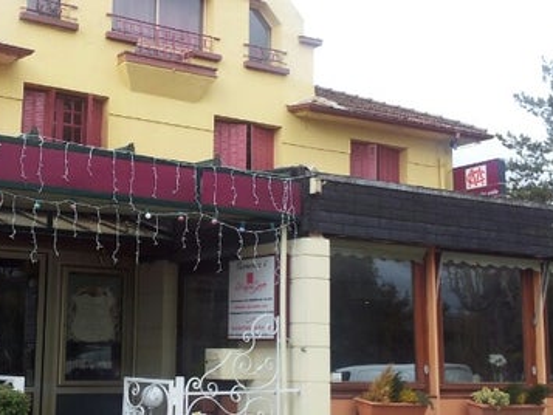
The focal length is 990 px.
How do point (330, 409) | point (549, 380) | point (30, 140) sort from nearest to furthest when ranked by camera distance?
point (30, 140)
point (330, 409)
point (549, 380)

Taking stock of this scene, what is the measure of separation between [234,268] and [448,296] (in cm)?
287

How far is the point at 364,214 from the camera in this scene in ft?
38.3

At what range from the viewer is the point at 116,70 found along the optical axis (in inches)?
579

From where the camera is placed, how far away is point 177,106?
15.2 metres

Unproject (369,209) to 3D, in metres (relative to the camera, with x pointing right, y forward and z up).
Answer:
(1.07, 11.73, -0.03)

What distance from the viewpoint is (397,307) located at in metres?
12.4

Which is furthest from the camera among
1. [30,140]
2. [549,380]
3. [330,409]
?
[549,380]

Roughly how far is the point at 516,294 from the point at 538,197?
2154 centimetres

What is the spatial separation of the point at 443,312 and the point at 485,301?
2.71 feet

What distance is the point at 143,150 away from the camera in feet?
48.1

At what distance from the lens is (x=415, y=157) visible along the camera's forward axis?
706 inches

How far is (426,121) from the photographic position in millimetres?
17800

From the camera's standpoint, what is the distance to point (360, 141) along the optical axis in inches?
684

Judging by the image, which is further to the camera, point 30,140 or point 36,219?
point 36,219

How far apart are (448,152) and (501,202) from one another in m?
5.46

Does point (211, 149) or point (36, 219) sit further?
point (211, 149)

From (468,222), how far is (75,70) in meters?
5.98

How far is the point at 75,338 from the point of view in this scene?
44.0ft

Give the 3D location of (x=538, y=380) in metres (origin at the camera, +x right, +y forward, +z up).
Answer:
(3.41, 13.43, -2.27)

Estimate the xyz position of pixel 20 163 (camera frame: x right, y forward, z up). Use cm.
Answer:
(-245, 932, 42)

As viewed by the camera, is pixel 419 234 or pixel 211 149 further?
pixel 211 149

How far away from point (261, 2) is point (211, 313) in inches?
250
